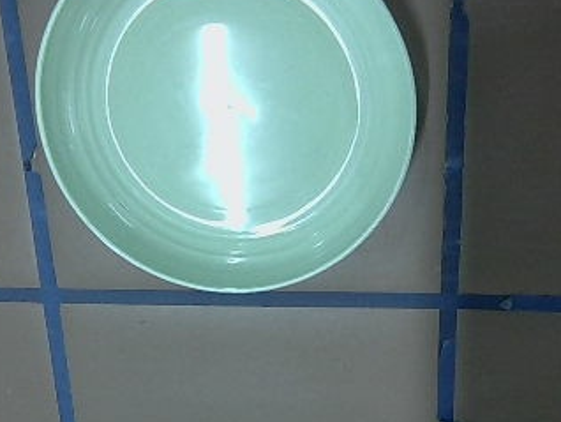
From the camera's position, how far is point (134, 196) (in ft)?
1.522

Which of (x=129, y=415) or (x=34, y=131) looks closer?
(x=34, y=131)

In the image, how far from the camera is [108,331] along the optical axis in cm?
50.3

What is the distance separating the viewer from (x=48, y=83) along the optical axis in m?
0.437

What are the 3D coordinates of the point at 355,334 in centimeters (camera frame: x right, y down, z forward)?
(4.5, 7.4, 48.4)

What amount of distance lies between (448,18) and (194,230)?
0.593 feet

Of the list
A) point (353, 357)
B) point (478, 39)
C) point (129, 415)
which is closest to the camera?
point (478, 39)

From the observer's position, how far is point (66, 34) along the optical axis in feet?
1.409

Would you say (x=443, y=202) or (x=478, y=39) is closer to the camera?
(x=478, y=39)

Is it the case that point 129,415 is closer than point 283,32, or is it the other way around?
point 283,32

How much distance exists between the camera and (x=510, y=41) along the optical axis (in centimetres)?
41.8

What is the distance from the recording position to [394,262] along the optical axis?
18.34 inches

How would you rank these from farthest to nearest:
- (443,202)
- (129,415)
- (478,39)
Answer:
(129,415)
(443,202)
(478,39)

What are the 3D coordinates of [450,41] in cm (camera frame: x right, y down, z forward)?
(8.8, -8.7, 42.1)

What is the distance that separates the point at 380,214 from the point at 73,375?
0.736 ft

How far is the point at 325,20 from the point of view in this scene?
42.0cm

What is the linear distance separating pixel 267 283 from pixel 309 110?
100 mm

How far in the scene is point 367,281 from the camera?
472mm

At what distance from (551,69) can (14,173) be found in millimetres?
302

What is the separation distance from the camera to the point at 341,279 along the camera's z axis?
0.473 metres

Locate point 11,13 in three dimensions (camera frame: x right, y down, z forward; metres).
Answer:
(-0.145, -0.106, 0.444)

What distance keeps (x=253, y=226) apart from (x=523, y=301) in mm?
160

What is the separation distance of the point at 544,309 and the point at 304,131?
0.564 ft
